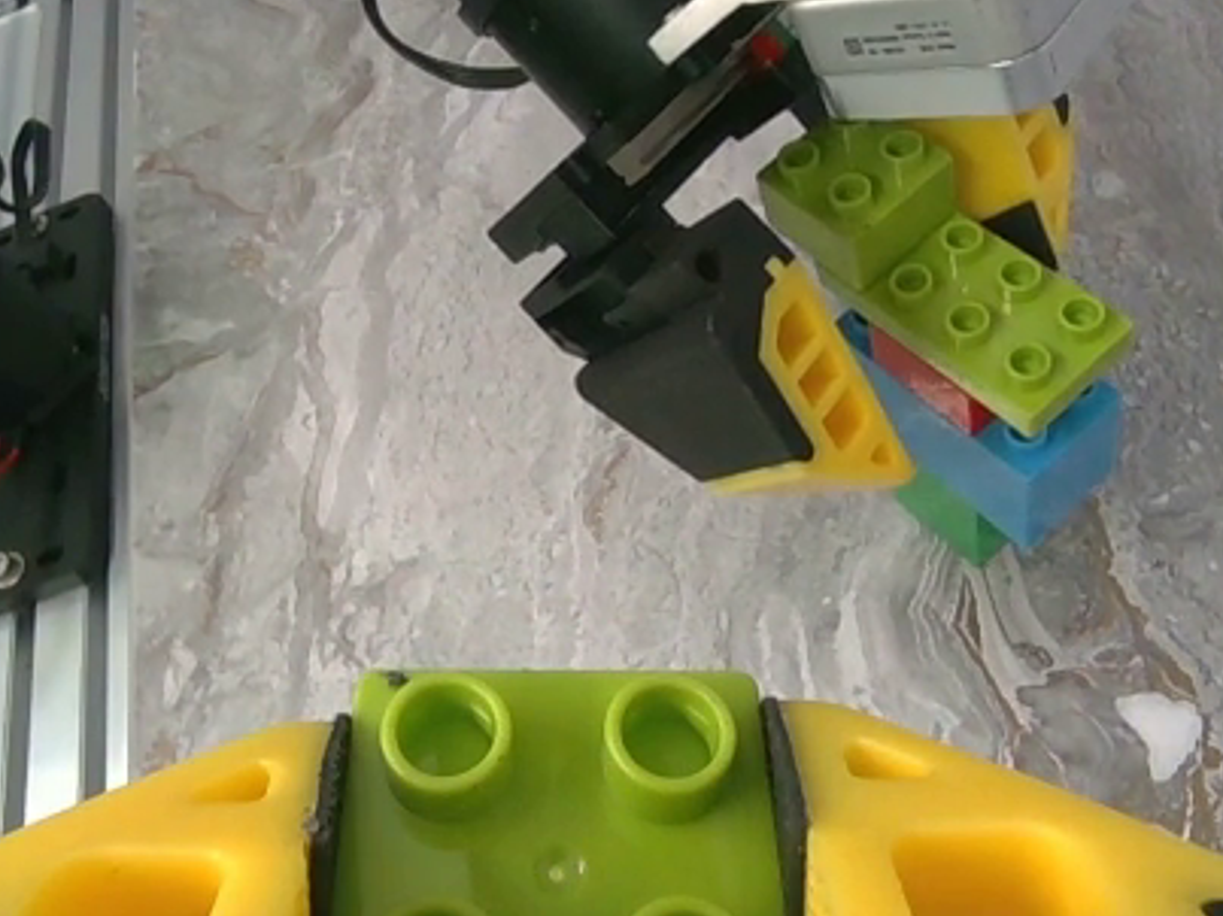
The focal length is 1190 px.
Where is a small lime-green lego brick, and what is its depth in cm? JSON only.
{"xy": [854, 192], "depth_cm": 26.0}
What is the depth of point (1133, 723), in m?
0.299
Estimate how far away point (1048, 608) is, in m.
0.322
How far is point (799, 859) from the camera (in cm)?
6.9
